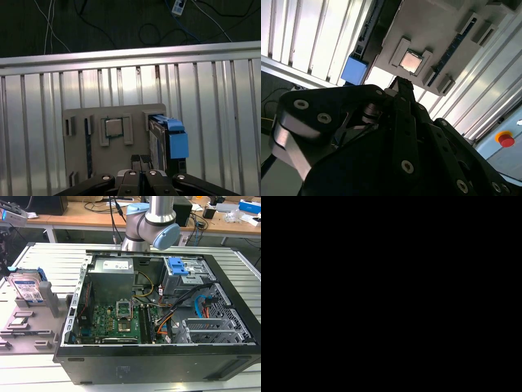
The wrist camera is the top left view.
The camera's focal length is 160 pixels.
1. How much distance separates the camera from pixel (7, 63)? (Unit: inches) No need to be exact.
around 13 in
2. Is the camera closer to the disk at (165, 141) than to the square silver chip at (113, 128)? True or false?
true
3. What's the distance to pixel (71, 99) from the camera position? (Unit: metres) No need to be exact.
around 0.33 m
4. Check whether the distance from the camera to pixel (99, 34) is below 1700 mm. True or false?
true
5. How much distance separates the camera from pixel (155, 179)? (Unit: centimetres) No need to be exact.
around 11 cm
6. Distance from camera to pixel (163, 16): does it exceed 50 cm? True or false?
true
